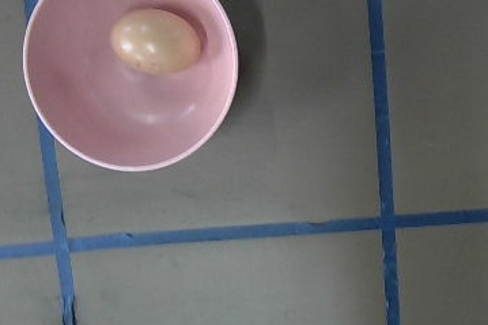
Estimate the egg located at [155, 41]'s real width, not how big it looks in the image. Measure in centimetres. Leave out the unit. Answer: 5.8
